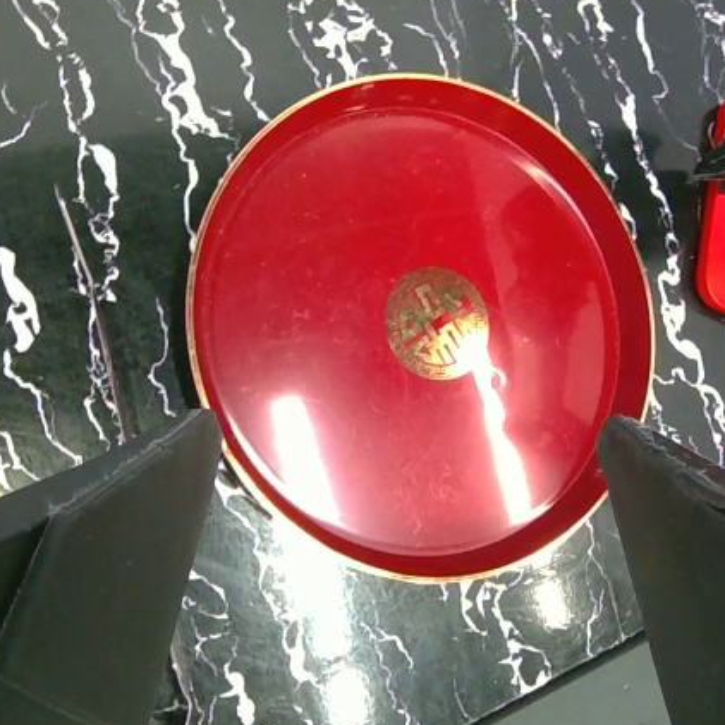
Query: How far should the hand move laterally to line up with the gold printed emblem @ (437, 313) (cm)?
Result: Right: 1.2cm
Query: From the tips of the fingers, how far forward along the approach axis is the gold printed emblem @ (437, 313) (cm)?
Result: Roughly 20.2cm
